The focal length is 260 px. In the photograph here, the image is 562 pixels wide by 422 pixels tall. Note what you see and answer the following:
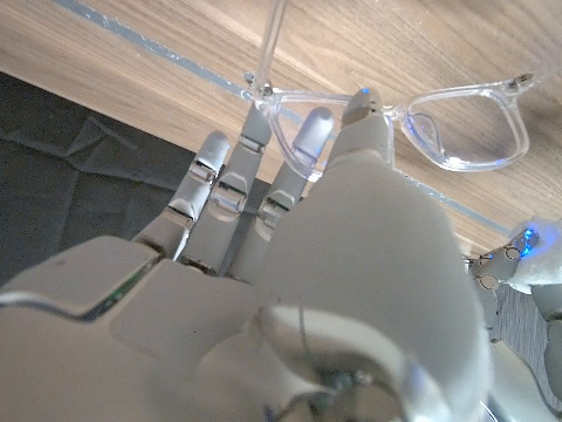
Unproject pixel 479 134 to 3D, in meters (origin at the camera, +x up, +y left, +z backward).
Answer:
(0.069, -0.192, -0.277)

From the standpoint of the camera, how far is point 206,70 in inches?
11.01

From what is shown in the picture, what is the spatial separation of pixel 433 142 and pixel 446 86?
74 mm

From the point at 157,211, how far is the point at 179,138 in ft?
0.46

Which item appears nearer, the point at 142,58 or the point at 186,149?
the point at 142,58

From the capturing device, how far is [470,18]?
0.589ft

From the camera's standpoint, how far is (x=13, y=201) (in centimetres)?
40.3

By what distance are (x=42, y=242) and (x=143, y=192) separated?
18.2cm

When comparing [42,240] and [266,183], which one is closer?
[42,240]

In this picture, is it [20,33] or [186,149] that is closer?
[20,33]

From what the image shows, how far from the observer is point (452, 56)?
0.21 metres

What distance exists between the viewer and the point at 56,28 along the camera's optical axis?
0.873 ft

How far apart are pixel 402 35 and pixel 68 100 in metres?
0.52

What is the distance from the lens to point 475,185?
0.39 metres

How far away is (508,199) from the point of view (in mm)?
406

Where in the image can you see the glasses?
(466,123)

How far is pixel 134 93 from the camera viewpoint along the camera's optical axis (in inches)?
14.12

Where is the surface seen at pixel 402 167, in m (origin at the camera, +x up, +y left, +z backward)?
(0.056, -0.168, -0.385)
